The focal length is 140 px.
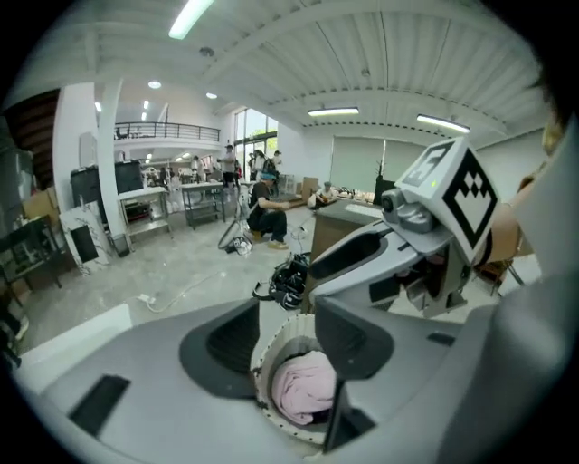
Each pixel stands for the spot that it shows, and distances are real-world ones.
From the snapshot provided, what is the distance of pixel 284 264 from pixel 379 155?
4.538m

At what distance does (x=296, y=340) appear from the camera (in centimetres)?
51.3

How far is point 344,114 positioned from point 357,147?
117.2 centimetres

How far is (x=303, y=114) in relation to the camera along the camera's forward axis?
127.87 inches

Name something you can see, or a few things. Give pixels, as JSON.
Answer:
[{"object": "cloth", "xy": [303, 385]}]

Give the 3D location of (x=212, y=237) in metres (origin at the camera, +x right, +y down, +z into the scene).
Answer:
(-1.151, 0.091, 1.933)

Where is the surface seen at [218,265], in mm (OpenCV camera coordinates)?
(-746, 359, 1365)

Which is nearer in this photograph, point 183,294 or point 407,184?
point 407,184

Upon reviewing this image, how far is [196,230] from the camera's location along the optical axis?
7.018 feet

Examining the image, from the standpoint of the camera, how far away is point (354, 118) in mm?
3033

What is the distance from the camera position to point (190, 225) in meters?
2.331

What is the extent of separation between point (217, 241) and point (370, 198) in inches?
175.96

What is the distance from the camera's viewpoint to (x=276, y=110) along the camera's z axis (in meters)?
2.923

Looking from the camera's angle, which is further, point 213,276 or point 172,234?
point 172,234

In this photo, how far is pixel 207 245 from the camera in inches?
68.20

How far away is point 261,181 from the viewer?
1.564 metres

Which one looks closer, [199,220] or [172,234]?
[172,234]

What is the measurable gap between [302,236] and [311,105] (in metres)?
3.269
